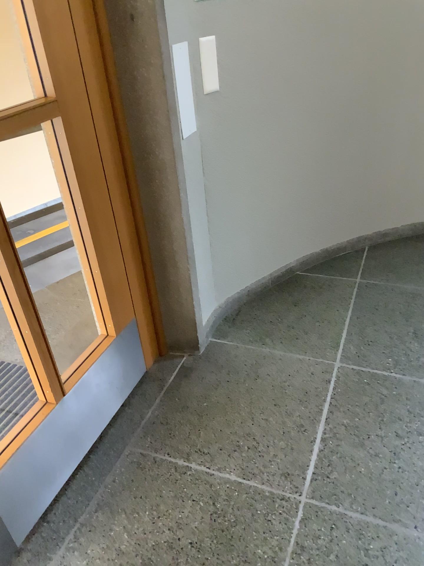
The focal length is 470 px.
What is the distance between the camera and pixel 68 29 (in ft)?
4.61

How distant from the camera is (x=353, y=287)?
103 inches

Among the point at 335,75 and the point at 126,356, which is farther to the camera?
the point at 335,75

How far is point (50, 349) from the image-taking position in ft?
7.56

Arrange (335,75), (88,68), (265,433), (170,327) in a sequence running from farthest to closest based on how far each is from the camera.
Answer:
(335,75) > (170,327) > (265,433) > (88,68)

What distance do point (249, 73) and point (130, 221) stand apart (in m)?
0.86

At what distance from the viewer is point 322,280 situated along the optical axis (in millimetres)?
2686

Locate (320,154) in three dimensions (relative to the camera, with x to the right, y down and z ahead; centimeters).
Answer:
(59, -66, 254)

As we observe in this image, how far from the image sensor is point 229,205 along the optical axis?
2277 mm

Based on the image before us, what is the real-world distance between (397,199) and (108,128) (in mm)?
1988

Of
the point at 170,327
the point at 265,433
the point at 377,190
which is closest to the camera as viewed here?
the point at 265,433

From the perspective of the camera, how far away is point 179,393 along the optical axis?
6.64 feet

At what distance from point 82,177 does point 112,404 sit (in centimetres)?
94

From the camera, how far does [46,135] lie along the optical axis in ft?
4.94

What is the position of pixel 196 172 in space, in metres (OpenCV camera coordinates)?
(-0.06, -0.45, 2.03)

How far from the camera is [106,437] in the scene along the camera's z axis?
1.85m

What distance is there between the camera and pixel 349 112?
2.51 m

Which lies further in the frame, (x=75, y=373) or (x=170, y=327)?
(x=170, y=327)

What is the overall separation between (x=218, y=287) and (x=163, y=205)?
690 millimetres

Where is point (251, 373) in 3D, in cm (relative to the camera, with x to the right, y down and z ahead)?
(18, 43, 209)

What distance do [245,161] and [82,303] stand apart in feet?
4.07

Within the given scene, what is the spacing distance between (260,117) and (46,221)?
1.29m

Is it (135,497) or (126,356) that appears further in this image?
(126,356)
